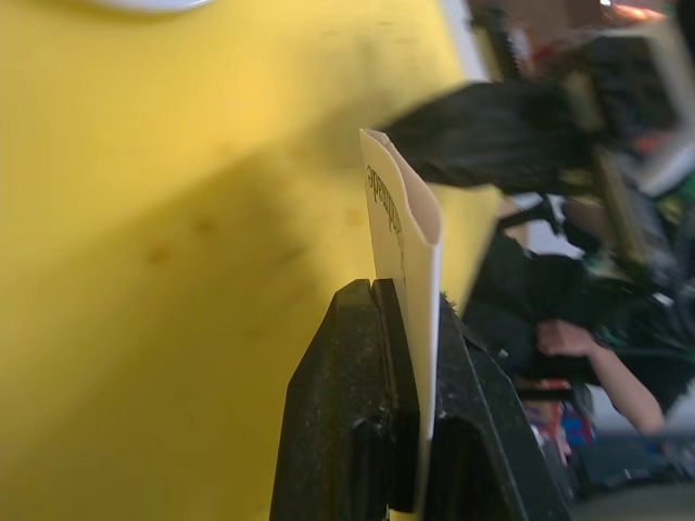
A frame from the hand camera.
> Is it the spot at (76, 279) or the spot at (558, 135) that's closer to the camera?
The spot at (76, 279)
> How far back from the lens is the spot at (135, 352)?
About 8.0cm
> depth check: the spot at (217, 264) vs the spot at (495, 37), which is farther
The spot at (495, 37)
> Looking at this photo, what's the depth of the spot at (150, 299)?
About 8.5cm
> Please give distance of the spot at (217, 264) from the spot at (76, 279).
About 3.2cm
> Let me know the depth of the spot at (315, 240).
About 13.7cm
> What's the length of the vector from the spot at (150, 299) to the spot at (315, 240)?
About 6.1cm
